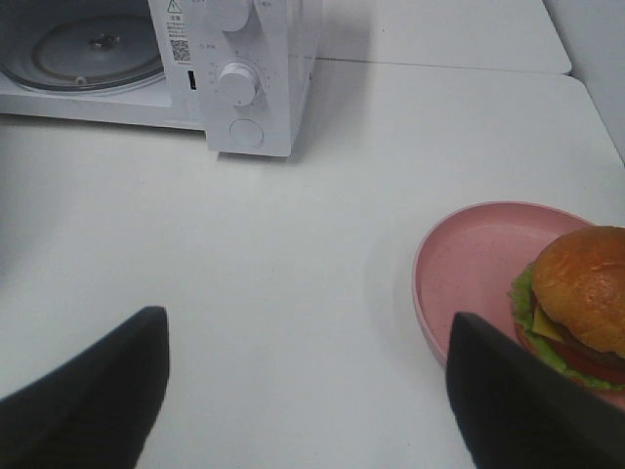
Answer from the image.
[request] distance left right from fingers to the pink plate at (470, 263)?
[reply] Right: 14.6 centimetres
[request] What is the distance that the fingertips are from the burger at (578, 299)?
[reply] 25.0 centimetres
